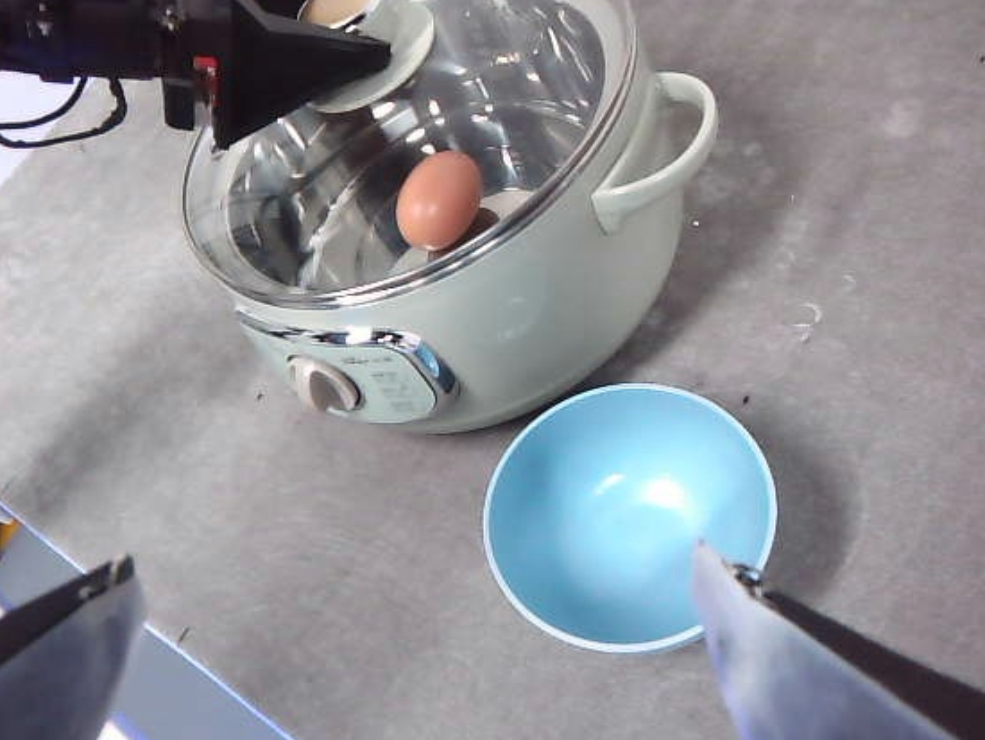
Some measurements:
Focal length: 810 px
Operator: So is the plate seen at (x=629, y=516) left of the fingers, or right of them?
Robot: right
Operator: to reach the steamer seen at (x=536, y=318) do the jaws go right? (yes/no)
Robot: yes
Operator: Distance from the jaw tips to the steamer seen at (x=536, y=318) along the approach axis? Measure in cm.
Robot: about 23.5 centimeters
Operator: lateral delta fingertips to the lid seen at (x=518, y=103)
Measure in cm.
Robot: 5.1 centimeters right
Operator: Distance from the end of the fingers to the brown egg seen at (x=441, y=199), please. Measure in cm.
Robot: about 32.9 centimeters
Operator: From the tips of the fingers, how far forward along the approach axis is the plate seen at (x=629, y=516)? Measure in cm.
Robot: about 22.0 centimeters
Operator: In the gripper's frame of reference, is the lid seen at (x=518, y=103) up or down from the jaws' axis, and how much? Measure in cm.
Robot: 7.5 centimeters up
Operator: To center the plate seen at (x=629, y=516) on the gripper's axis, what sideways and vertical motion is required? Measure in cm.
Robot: 9.6 centimeters right and 10.5 centimeters down
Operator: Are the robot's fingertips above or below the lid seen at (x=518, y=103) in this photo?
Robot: below
